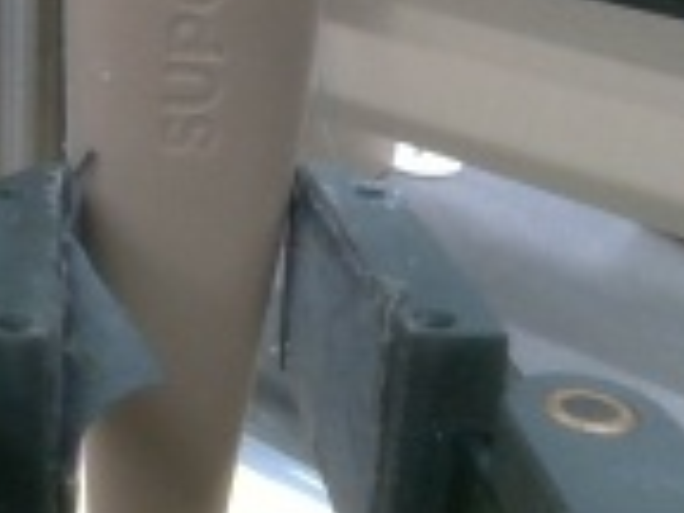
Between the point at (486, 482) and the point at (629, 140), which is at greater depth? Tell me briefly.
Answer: Looks like the point at (629, 140).
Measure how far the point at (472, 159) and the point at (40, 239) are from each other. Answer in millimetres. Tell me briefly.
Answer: Looks like 1874 millimetres.
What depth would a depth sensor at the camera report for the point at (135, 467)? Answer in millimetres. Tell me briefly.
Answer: About 128 millimetres from the camera.
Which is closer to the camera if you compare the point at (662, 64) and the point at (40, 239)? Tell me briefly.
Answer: The point at (40, 239) is closer.
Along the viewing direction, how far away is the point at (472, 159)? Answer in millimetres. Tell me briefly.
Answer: It's roughly 1937 millimetres from the lens.
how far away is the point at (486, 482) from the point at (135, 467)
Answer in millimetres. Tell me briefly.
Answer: Just about 60 millimetres.
